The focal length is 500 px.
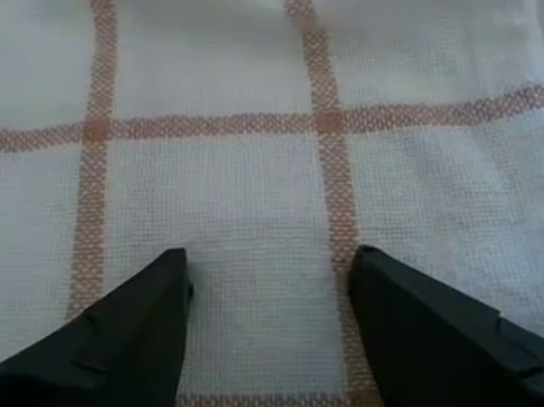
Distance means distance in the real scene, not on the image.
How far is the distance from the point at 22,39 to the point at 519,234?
13.6 cm

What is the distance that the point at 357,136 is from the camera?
12.9cm

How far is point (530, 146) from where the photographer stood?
0.424 feet

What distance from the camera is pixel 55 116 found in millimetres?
125

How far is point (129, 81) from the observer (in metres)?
0.129

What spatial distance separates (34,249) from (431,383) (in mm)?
88

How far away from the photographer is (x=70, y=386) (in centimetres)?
4.6

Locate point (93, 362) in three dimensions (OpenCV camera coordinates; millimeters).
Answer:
(-22, 19, 59)

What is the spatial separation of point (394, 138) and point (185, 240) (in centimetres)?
5.8

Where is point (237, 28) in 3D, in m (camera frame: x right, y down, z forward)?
(-0.010, -0.048, 0.135)

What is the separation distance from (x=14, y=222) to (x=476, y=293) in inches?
4.23

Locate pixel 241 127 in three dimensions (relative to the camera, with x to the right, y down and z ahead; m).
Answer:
(-0.008, -0.019, 0.127)

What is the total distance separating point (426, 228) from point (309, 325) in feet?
0.118

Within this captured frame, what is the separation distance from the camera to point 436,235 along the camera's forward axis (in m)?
0.121

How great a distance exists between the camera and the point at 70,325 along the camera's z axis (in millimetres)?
69

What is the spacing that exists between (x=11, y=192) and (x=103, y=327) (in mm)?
67

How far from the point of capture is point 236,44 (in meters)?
0.134

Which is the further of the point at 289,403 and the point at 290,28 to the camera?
the point at 290,28

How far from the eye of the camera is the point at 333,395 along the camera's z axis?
108mm

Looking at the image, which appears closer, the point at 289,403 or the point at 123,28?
the point at 289,403
